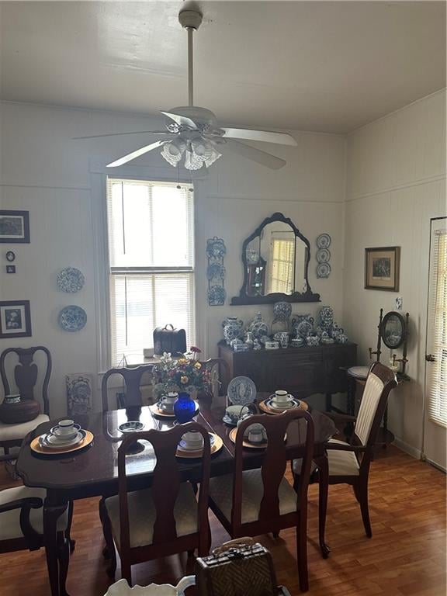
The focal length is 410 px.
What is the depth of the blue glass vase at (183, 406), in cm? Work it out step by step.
Edges: (185, 392), (185, 423)
Physical span ~ 19.6 cm
Apparent span = 423 - 392 = 31 px
Depth = focal length * physical span / apparent span = 410 * 19.6 / 31 = 259.2 cm
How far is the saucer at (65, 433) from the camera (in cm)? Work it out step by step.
Edges: (47, 438), (79, 428)
Physical span ~ 18.6 cm
Apparent span = sqrt((79 - 47)**2 + (438 - 428)**2) = 34 px
Depth = focal length * physical span / apparent span = 410 * 18.6 / 34 = 224.3 cm
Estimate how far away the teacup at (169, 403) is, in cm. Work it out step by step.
Edges: (171, 391), (164, 412)
Physical span ~ 14.3 cm
Apparent span = sqrt((171 - 164)**2 + (412 - 391)**2) = 22 px
Depth = focal length * physical span / apparent span = 410 * 14.3 / 22 = 266.5 cm
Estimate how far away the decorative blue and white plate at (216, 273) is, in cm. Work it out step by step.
Edges: (206, 271), (225, 271)
Physical span ~ 18.9 cm
Apparent span = 225 - 206 = 19 px
Depth = focal length * physical span / apparent span = 410 * 18.9 / 19 = 407.8 cm
